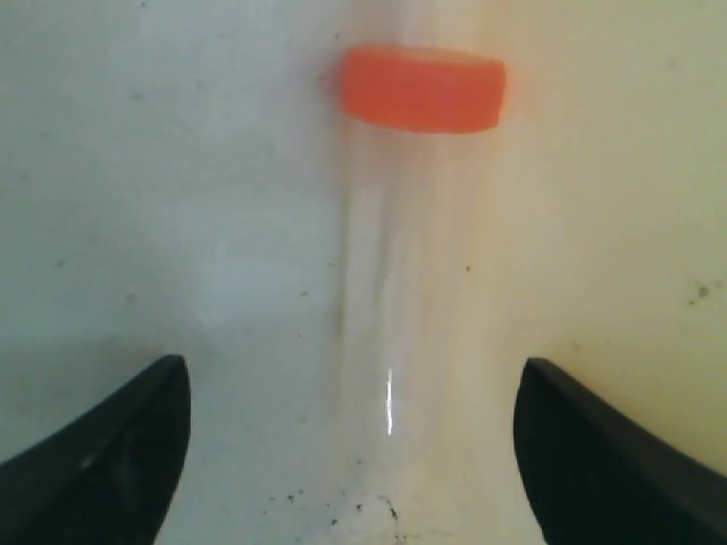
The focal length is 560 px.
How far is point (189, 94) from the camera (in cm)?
11.4
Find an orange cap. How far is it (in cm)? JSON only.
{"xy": [423, 90], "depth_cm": 11.0}
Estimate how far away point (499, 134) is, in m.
0.127
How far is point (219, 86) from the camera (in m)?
0.116
